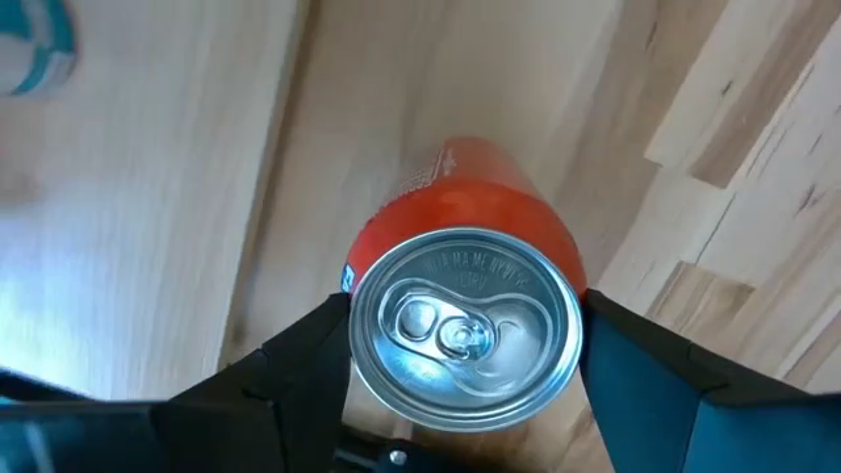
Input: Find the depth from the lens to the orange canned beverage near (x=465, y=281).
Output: 9.1cm
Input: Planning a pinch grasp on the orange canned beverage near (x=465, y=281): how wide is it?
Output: 5.9cm
